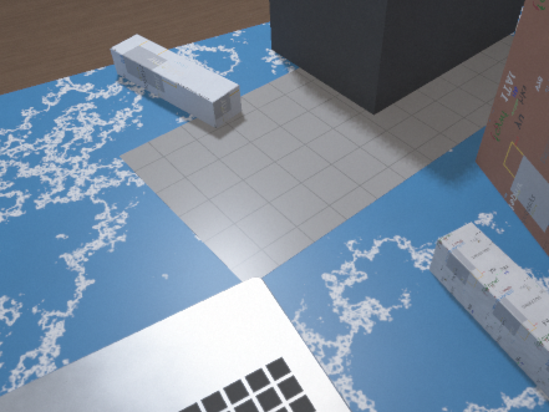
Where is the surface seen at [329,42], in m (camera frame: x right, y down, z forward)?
(0.068, -0.200, 0.688)

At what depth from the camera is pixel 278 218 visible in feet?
1.887

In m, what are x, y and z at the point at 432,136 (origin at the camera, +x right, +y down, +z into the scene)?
(0.189, -0.083, 0.656)

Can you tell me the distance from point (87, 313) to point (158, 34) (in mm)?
1760

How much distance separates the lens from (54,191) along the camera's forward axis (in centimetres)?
61.6

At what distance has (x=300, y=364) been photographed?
1.471 feet

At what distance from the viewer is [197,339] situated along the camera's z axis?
46.9 centimetres

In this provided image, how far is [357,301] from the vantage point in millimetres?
501

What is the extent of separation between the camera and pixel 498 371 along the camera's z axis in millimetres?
448

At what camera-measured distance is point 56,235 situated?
57.1 centimetres

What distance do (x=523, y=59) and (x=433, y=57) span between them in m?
0.209

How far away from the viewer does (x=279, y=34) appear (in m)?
0.763

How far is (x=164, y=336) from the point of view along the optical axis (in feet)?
1.547

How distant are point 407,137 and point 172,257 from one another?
30.9 centimetres

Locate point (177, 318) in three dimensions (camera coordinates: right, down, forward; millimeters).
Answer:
(-84, 97, 484)
